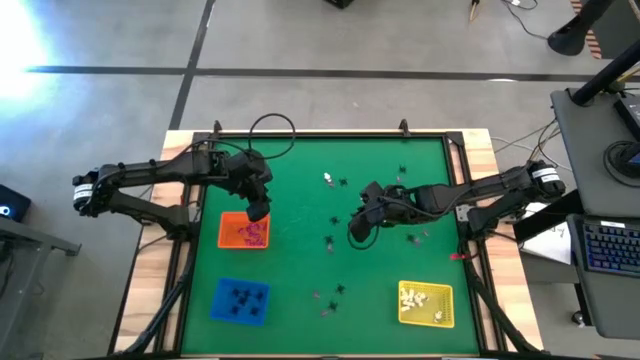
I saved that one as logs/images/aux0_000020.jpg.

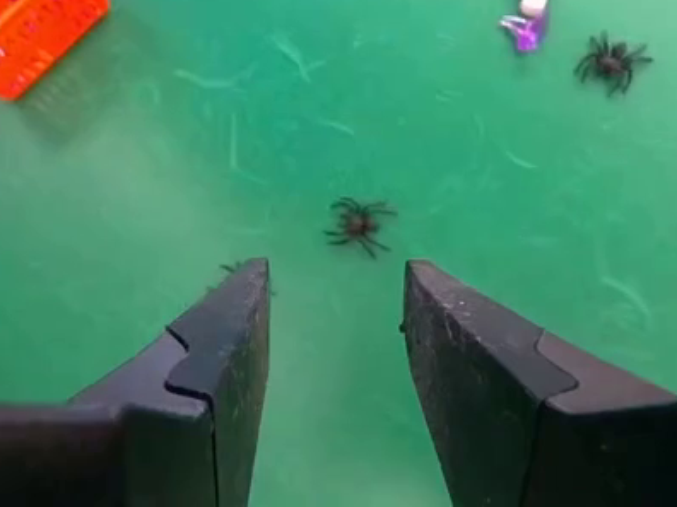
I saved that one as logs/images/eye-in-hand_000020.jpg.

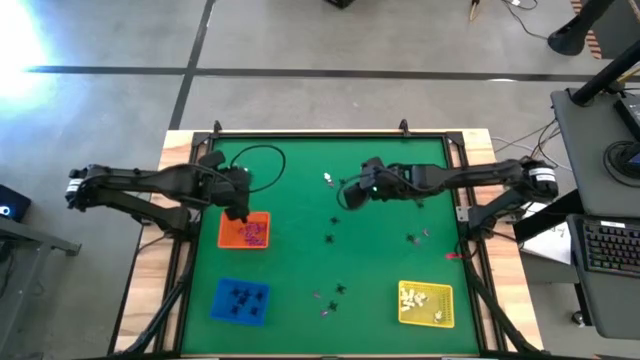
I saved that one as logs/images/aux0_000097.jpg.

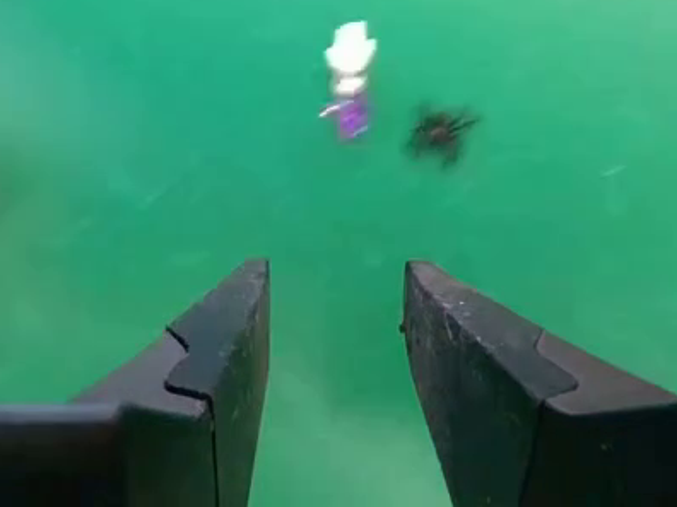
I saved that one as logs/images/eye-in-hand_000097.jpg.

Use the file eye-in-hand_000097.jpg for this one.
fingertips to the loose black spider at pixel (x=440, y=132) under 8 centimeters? no
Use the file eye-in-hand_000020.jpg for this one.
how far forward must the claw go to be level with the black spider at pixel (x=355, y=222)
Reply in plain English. Around 15.5 centimeters forward.
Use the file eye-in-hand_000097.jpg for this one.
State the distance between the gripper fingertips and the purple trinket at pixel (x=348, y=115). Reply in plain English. 17.0 centimeters, roughly.
